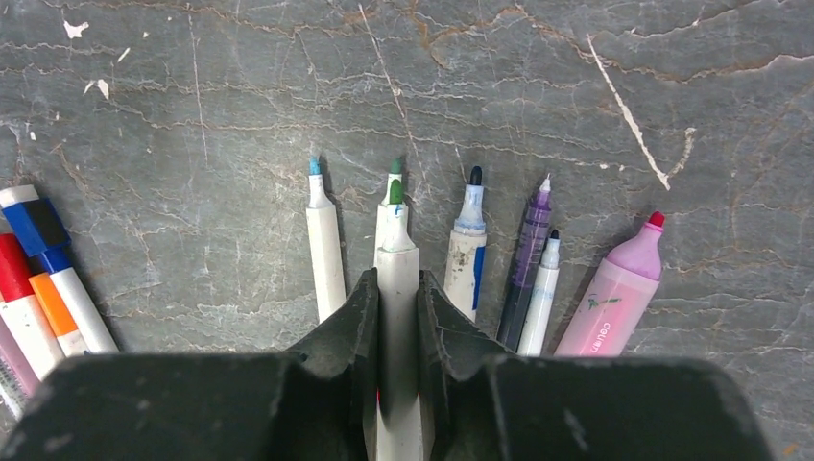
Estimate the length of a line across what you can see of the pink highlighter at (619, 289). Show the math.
Actual size ≈ 2.3 cm
Opposite edges: (594, 276), (647, 304)
Apparent size = √((647 - 594)² + (304 - 276)²) = 60 px
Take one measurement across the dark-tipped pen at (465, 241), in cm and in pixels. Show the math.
Actual size ≈ 1.5 cm
Opposite edges: (450, 239), (486, 244)
Apparent size = √((486 - 450)² + (244 - 239)²) = 36 px
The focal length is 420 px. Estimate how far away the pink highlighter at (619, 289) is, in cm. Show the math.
Distance = focal length × actual size / apparent size = 420 × 2.3 / 60 = 16.1 cm
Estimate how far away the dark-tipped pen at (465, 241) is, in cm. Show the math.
Distance = focal length × actual size / apparent size = 420 × 1.5 / 36 = 17.5 cm
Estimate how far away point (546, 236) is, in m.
0.175
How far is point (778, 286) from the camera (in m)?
0.172
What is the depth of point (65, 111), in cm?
18.1
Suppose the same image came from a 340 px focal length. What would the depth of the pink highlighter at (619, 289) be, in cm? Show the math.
Distance = focal length × actual size / apparent size = 340 × 2.3 / 60 = 13.0 cm
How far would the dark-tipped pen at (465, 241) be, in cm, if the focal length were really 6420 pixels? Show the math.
Distance = focal length × actual size / apparent size = 6420 × 1.5 / 36 = 267.5 cm
